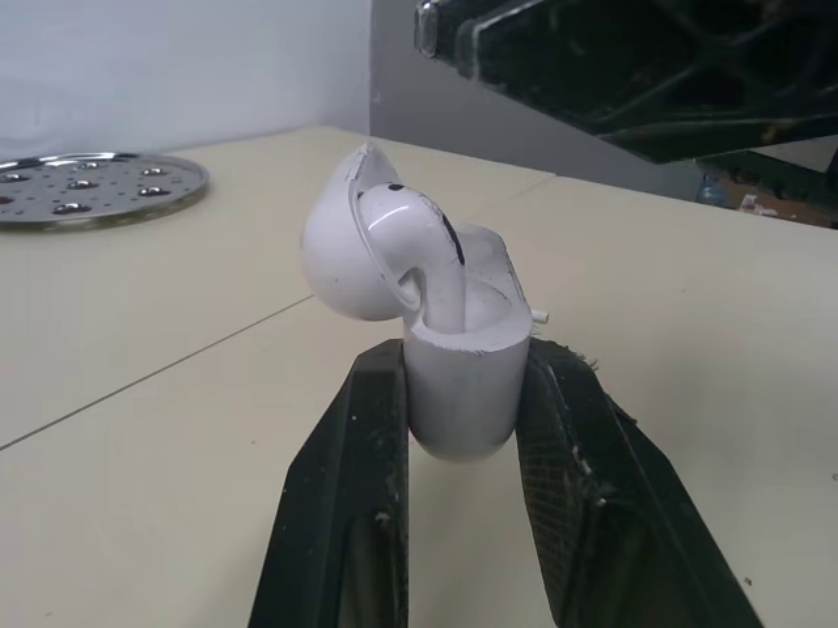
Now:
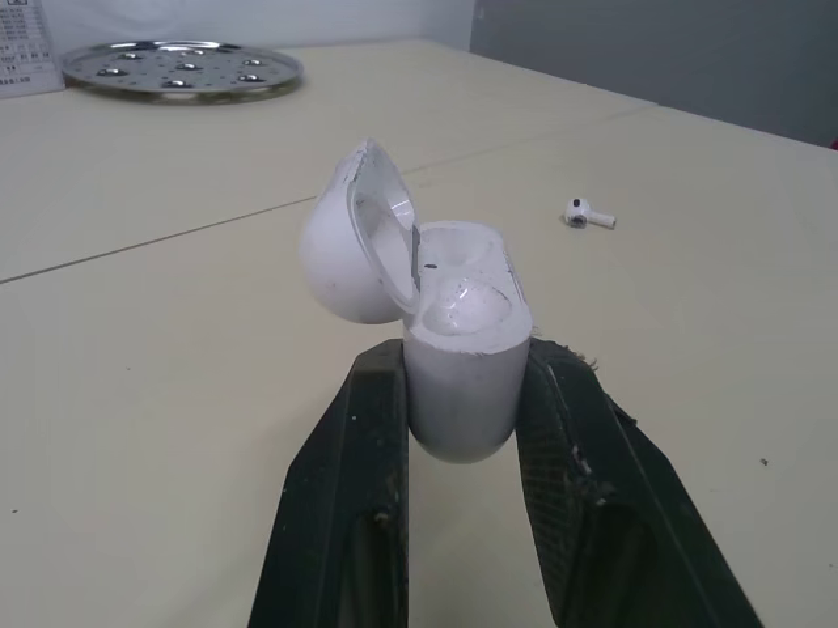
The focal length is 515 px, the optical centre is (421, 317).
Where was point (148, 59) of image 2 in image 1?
[34, 179]
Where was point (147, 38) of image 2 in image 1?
[30, 155]
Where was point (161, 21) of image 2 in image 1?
[45, 136]
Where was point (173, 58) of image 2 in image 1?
[63, 175]
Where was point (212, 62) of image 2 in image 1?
[108, 175]
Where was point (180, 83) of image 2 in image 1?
[74, 205]
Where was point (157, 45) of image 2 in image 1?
[43, 161]
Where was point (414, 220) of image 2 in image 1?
moved
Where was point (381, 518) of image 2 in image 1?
on the gripper
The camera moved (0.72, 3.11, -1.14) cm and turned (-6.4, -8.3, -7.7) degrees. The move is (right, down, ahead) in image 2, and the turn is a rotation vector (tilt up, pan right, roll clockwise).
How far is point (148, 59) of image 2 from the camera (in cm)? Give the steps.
Match in image 1: (34, 179)
Lens distortion: too large to triangulate
Depth: about 44.7 cm
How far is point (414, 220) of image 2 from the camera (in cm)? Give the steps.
Match in image 1: it moved, so can't triangulate
Depth: about 10.1 cm
